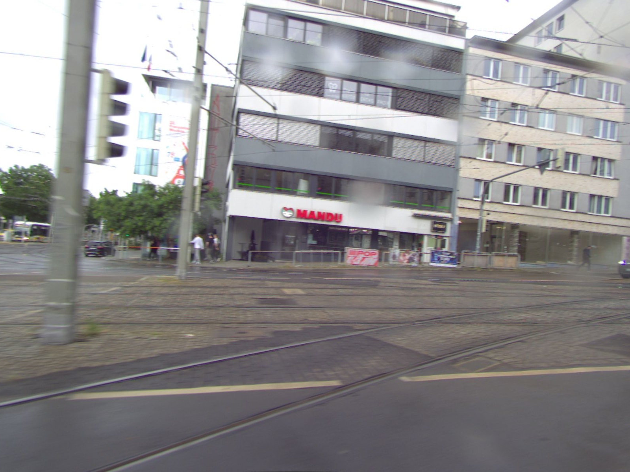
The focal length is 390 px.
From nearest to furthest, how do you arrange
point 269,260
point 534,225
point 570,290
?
point 570,290, point 269,260, point 534,225

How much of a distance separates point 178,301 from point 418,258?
2166 cm

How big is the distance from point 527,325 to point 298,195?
18501 millimetres

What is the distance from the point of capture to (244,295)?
868cm

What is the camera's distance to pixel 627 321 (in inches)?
299

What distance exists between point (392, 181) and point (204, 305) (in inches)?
811

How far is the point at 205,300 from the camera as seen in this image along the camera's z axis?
8.08 metres

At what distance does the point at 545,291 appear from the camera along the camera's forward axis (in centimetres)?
1212

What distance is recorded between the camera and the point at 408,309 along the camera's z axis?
786 centimetres

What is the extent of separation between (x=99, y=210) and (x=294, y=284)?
2064 centimetres

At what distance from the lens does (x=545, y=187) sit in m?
29.4

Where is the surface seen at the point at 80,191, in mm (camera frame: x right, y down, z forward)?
(-2984, -540, 4776)

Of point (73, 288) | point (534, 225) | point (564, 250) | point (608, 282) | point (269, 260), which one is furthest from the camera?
point (564, 250)

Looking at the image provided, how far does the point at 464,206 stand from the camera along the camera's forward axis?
27587 mm

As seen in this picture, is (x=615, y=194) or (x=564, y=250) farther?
(x=564, y=250)

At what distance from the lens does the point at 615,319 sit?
302 inches

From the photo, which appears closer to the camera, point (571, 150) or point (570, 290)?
point (570, 290)

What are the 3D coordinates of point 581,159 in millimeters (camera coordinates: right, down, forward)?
(19790, -5450, 30071)

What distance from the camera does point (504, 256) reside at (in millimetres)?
25168

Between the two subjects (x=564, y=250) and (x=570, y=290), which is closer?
(x=570, y=290)

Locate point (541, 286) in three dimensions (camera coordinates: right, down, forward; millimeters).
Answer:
(7571, 1626, 13420)

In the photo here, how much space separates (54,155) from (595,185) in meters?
35.6

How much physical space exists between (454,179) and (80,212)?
26036 mm
